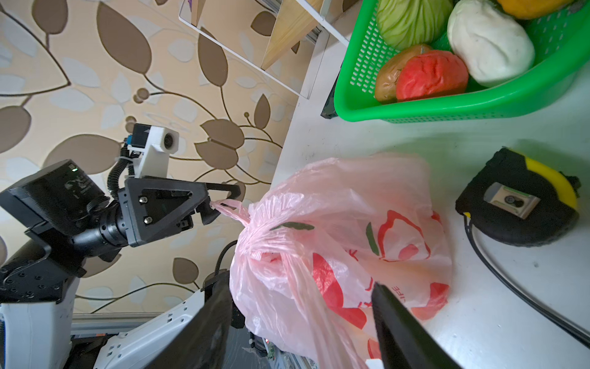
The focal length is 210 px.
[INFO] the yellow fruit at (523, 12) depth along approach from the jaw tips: 18 centimetres.
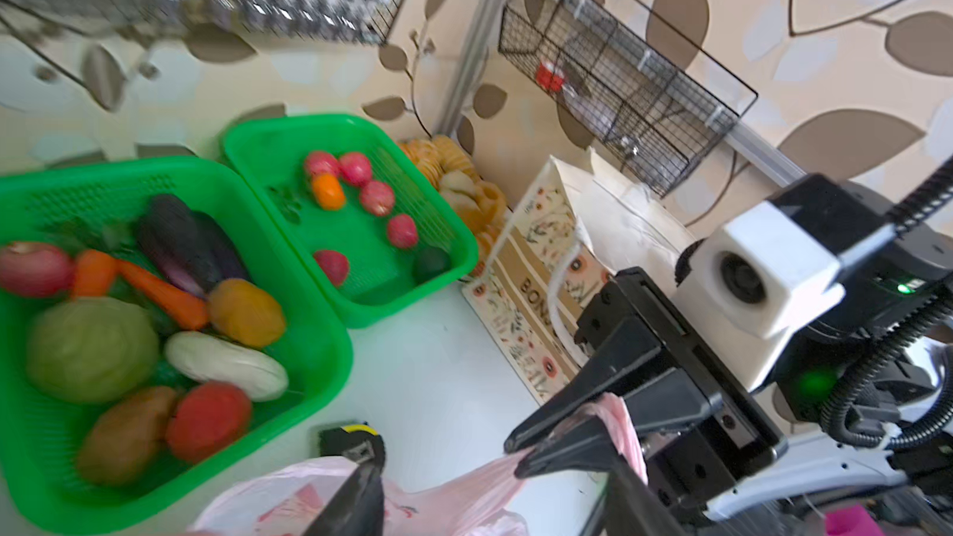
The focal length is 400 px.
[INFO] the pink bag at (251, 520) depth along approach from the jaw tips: 10 centimetres.
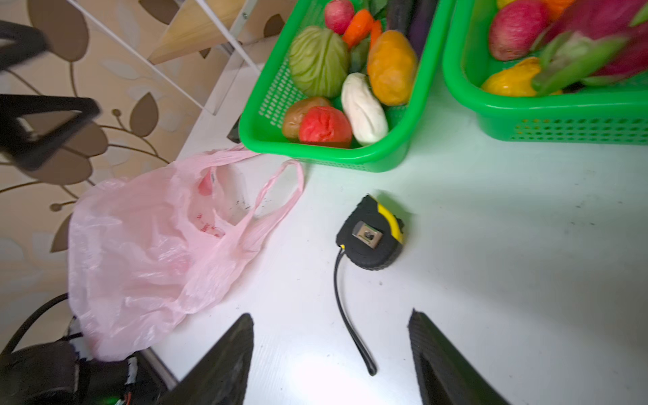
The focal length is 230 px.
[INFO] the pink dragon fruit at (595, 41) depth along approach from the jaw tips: 14 centimetres.
